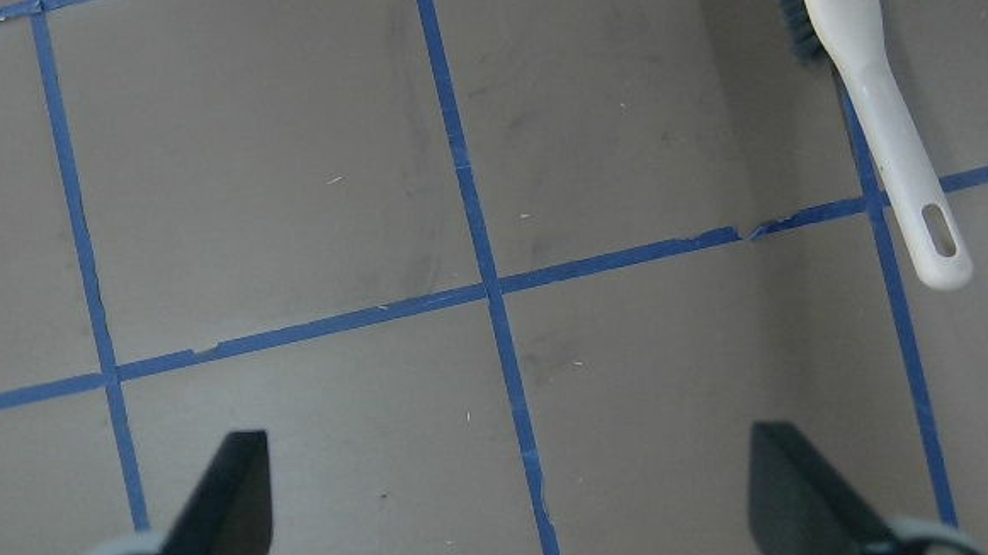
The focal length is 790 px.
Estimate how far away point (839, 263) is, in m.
0.479
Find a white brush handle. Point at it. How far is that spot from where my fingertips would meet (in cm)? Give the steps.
Where the fingertips would meet: at (506, 445), depth ≈ 16.0 cm
White brush handle: at (929, 230), depth ≈ 40.5 cm
Forward = object depth - fingertip depth = 40.5 - 16.0 = 24.5 cm
Right of the fingertips ≈ 23.6 cm
Down from the fingertips ≈ -2.2 cm
Straight-line distance = sqrt(forward^2 + right^2 + down^2) = sqrt(24.5^2 + 23.6^2 + (-2.2)^2) = 34.1 cm
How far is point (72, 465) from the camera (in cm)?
49.2
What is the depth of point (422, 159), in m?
0.489
